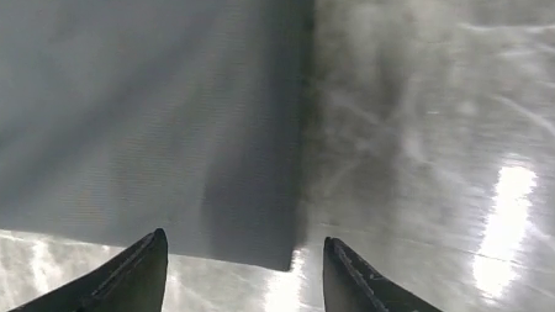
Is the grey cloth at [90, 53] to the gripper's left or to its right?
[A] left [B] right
[A]
